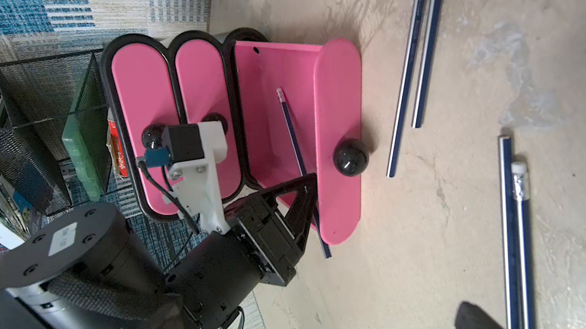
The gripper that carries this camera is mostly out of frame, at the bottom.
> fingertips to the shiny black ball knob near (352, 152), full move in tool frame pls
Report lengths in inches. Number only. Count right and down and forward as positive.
[1.0, 1.0, 6.5]
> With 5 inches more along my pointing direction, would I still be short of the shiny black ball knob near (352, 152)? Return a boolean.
true
